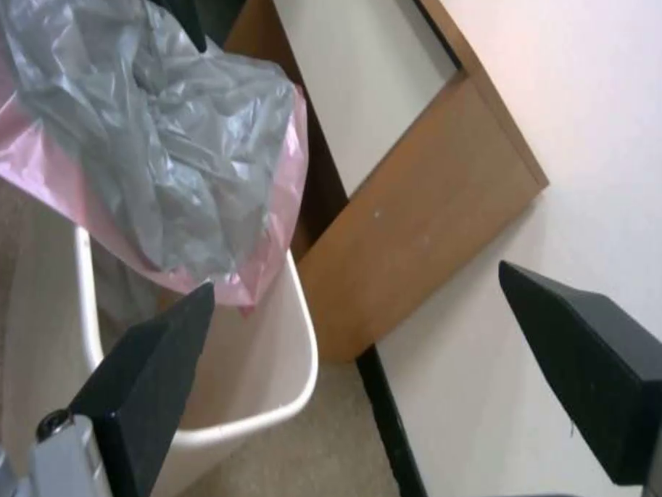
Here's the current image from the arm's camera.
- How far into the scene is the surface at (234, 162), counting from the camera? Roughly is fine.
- Looks like 259 mm.
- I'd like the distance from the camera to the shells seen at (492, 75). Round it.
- I don't see any shells in this image.
